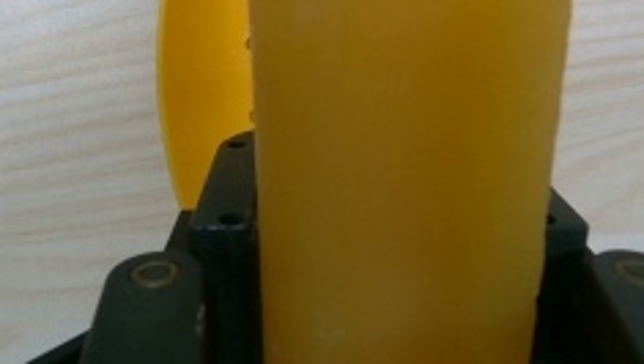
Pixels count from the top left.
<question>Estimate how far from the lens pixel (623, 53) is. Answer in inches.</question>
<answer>8.0 in or so.</answer>
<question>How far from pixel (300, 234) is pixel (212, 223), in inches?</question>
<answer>About 0.7 in apart.</answer>
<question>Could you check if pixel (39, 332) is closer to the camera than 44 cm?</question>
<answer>Yes.</answer>
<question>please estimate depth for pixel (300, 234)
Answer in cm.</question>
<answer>Around 6.6 cm.</answer>
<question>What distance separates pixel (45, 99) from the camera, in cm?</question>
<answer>Depth: 18.1 cm.</answer>
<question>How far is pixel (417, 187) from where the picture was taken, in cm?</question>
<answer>That's 6.1 cm.</answer>
